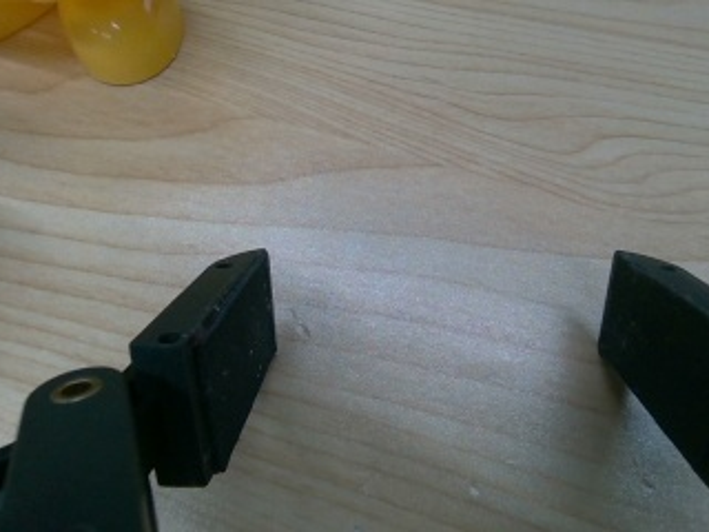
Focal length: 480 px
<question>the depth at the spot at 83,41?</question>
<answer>approx. 141 millimetres</answer>
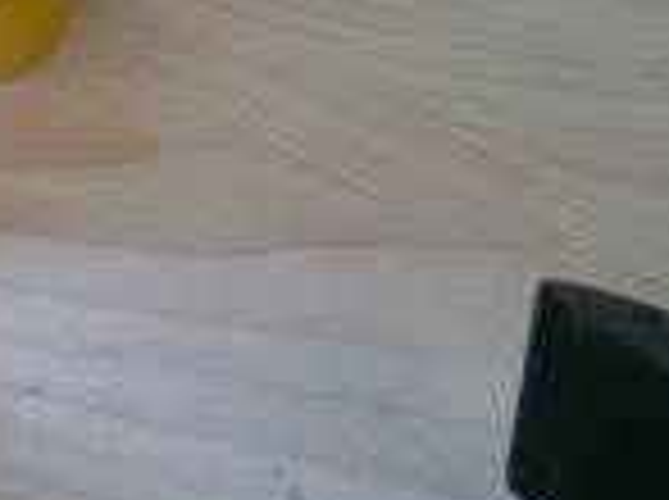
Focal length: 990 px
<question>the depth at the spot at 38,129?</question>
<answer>approx. 172 millimetres</answer>
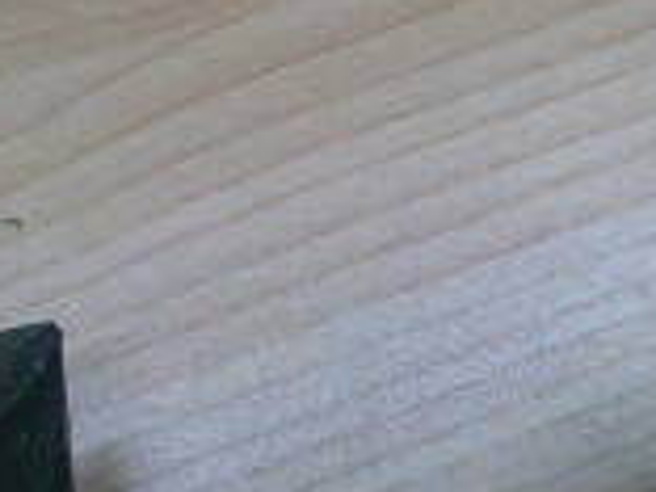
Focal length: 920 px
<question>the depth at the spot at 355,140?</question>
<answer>approx. 135 millimetres</answer>
